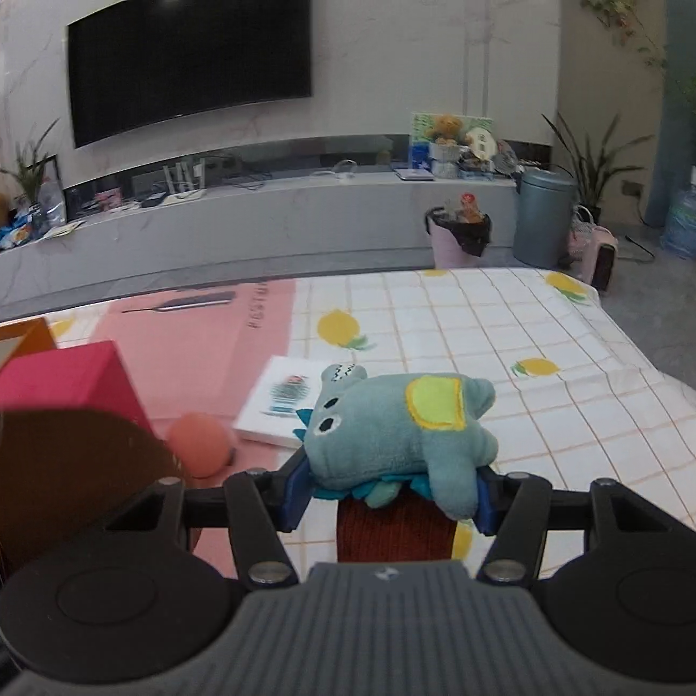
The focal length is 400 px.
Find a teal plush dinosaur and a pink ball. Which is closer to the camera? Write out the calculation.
Teal plush dinosaur: at (395, 429), depth ≈ 11.7 cm
Pink ball: at (200, 445), depth ≈ 26.4 cm
Depths: 11.7 < 26.4
Answer: teal plush dinosaur
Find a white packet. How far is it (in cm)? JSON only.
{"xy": [283, 402], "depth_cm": 32.5}
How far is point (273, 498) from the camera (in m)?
0.093
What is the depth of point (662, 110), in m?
1.593
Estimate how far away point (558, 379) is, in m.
0.370
